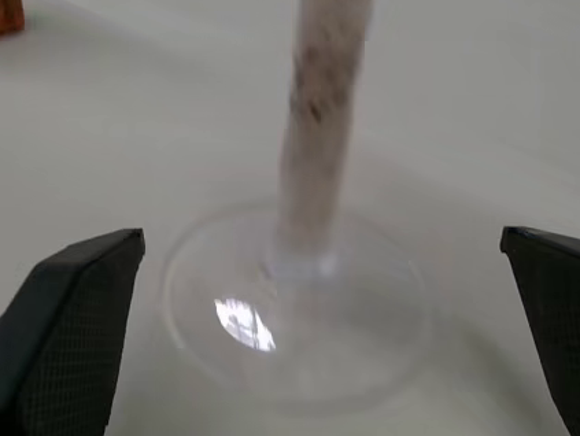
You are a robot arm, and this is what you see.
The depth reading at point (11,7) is 24.7 cm.
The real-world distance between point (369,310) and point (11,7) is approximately 22.6 cm.
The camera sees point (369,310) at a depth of 13.1 cm.
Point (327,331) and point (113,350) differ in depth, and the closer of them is point (113,350).
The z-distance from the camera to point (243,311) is 12.7 cm.
